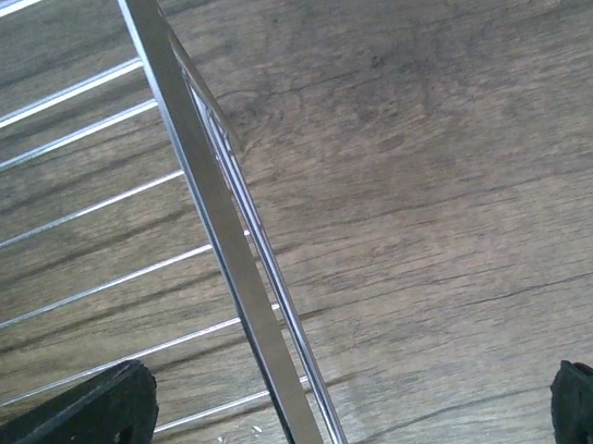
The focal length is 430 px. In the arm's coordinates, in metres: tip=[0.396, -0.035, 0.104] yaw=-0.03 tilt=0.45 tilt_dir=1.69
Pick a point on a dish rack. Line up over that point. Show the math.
Dish rack: at (200, 132)
Where the gripper would land: (367, 316)
Gap right in the picture ≈ -0.027 m
Gap up in the picture ≈ 0.053 m
Picture right, in the arm's axes = (cos(yaw), sin(yaw)) = (cos(-0.03), sin(-0.03)) = (1.000, -0.030)
Picture up, in the arm's axes = (-sin(yaw), cos(yaw)) = (0.030, 1.000)
Move = gap right × picture right + gap up × picture up = -0.027 × (1.000, -0.030) + 0.053 × (0.030, 1.000) = (-0.025, 0.054) m
Goal = tip + move = (0.396, -0.035) + (-0.025, 0.054) = (0.371, 0.019) m
Length of the move = √((-0.025)² + 0.054²) = 0.060 m
Already lined up (within 0.02 m)? 0.060 ≥ 0.02, so no
